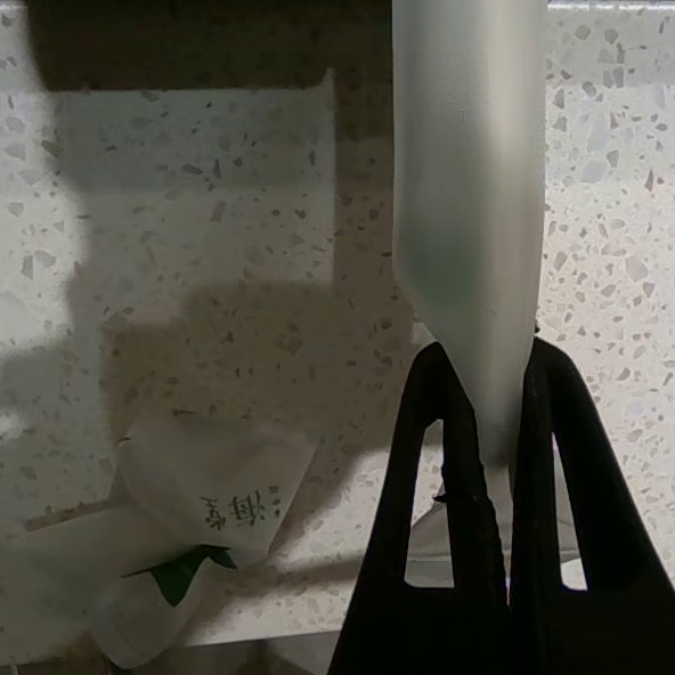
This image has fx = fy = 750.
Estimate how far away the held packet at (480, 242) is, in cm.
11.9
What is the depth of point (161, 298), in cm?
19.8
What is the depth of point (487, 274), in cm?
10.9
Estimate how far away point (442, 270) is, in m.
0.114
